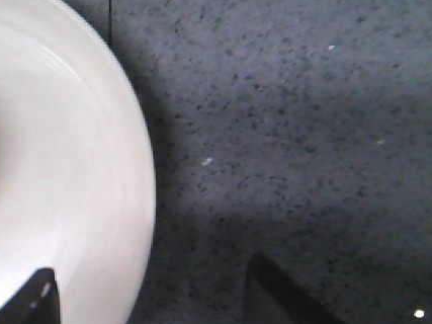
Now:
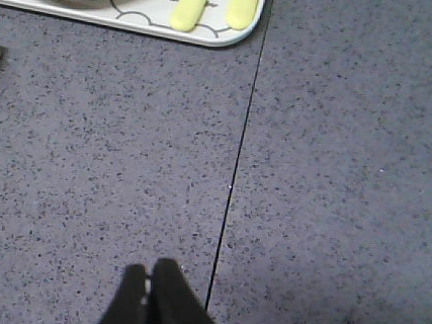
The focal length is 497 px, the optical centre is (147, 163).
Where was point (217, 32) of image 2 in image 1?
out of view
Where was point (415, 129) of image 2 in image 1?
out of view
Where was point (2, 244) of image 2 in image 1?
out of view
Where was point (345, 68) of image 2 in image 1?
out of view
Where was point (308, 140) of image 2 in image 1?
[211, 22]
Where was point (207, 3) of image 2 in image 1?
out of view
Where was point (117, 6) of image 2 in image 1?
out of view
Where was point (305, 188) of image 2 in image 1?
[219, 105]
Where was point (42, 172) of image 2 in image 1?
out of view
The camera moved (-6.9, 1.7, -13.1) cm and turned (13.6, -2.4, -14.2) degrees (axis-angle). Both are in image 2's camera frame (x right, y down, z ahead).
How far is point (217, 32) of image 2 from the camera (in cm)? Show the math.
Match in image 1: out of view, so can't triangulate
Estimated depth ≈ 39.4 cm
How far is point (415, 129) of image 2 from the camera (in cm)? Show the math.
Match in image 1: out of view, so can't triangulate
Estimated depth ≈ 35.2 cm
